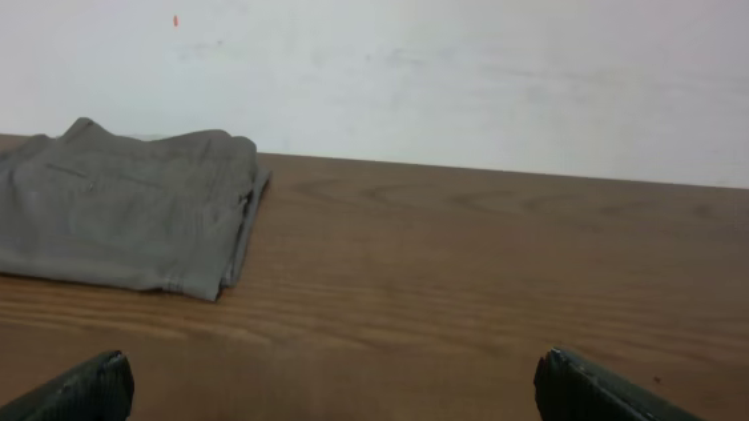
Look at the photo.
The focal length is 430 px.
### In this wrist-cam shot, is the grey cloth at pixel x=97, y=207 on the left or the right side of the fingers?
left

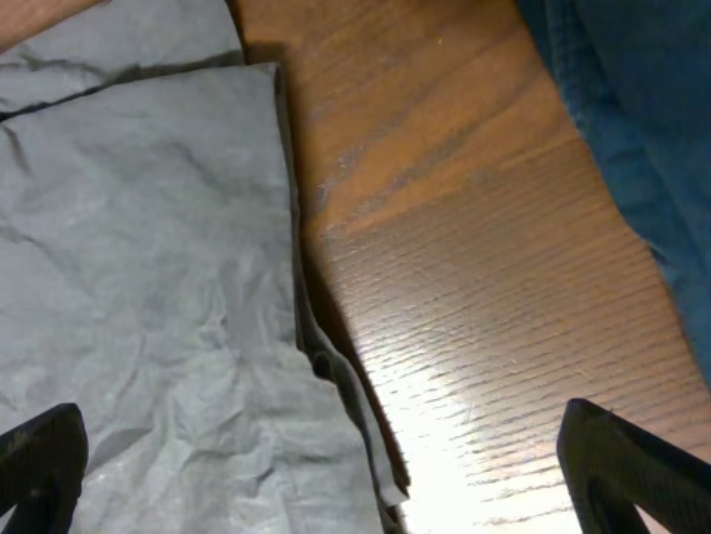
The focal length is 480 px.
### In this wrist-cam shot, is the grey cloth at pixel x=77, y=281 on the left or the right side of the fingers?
left

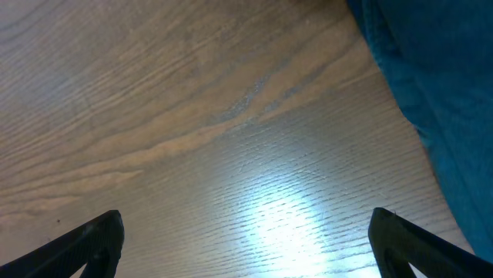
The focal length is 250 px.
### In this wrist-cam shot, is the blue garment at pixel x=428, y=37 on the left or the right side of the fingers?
right

